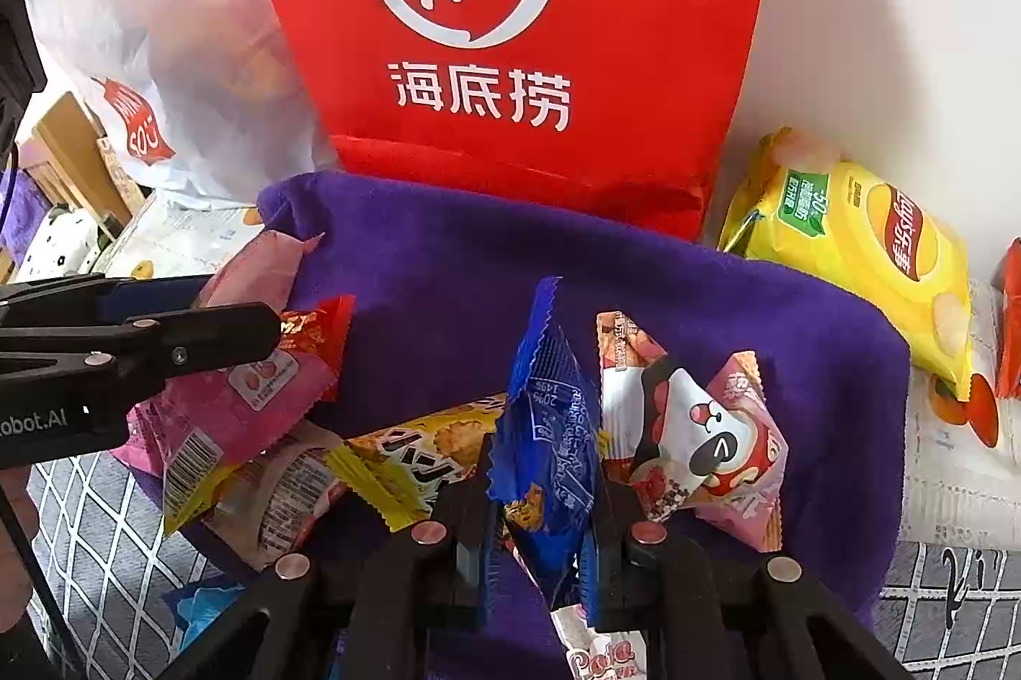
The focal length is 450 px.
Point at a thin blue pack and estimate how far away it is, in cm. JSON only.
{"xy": [542, 473], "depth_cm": 8.4}
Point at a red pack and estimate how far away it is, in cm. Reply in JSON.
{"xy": [534, 24], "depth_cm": 13.9}
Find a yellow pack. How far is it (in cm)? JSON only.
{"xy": [843, 226], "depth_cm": 18.9}
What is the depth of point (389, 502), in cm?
13.8
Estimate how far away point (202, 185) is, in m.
0.25
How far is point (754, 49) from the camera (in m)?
0.20
